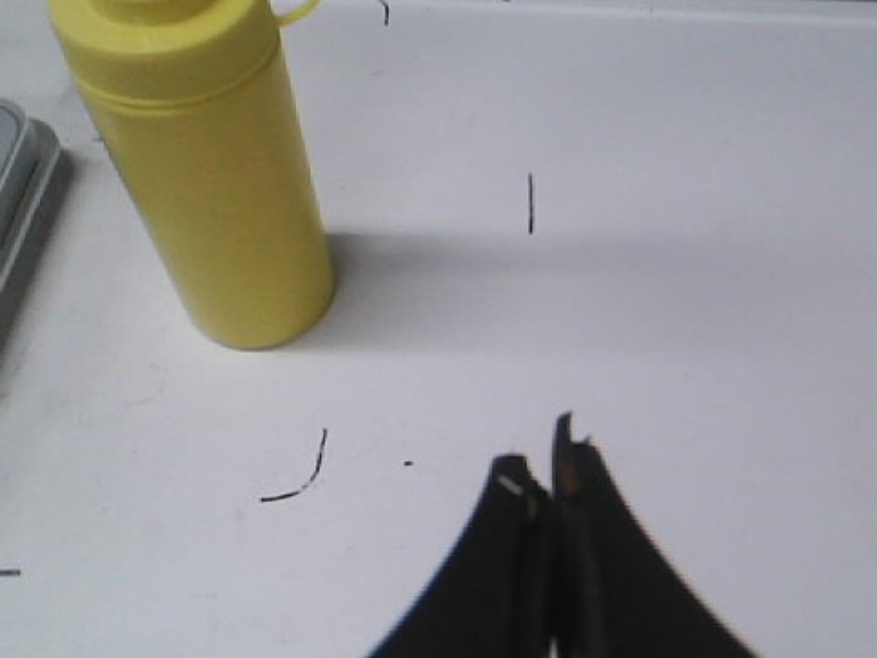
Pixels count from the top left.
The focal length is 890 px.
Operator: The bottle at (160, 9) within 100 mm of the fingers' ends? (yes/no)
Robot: No
